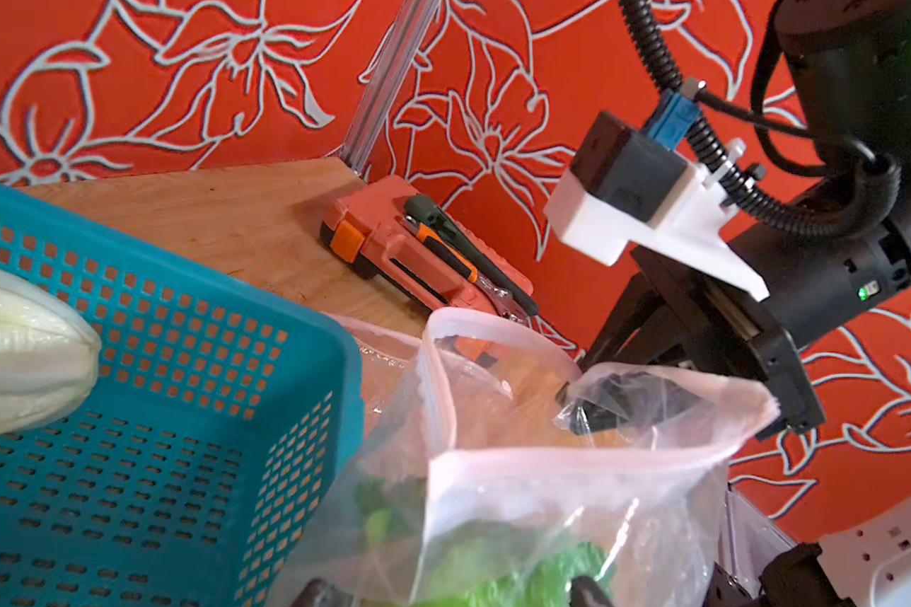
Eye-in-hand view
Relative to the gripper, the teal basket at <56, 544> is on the left.
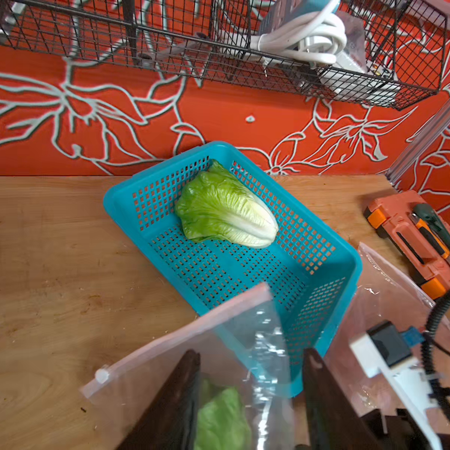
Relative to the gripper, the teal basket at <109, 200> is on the left.
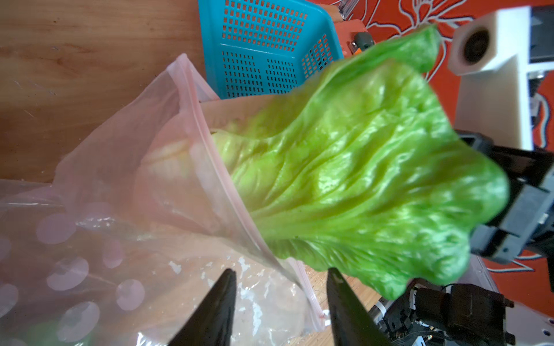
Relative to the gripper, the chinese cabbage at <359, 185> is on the right.
